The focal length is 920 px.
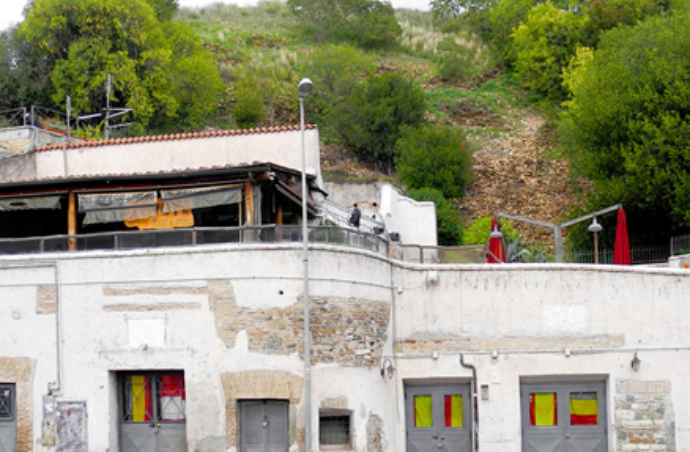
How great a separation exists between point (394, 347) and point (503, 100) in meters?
42.1

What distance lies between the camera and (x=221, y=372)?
17.8 metres

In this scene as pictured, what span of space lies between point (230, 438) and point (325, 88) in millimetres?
36552

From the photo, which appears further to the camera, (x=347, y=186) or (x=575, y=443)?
(x=347, y=186)

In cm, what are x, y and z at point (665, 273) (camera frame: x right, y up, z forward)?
(670, -98, 1966)

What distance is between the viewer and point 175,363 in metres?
17.9

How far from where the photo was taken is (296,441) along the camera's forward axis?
695 inches

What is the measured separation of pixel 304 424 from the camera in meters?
17.7

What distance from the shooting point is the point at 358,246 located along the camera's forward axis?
18921mm

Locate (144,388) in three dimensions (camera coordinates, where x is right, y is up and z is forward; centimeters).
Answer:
(-401, -324, 1839)

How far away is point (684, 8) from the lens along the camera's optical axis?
57.2 metres

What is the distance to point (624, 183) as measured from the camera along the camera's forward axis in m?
35.1

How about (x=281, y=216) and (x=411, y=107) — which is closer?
(x=281, y=216)

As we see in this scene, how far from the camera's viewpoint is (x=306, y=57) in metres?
61.0

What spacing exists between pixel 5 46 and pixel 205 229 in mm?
29950

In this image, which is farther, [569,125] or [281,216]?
[569,125]

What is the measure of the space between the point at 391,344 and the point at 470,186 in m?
28.4

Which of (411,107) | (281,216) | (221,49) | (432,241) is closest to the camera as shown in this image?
(281,216)

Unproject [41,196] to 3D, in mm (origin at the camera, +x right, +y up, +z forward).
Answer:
(-6498, 639, 19527)

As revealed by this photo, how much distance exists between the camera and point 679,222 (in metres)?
33.6

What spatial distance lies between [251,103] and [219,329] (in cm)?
3136

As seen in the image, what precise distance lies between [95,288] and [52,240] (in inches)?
57.1

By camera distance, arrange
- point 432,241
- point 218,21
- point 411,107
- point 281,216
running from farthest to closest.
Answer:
point 218,21
point 411,107
point 432,241
point 281,216
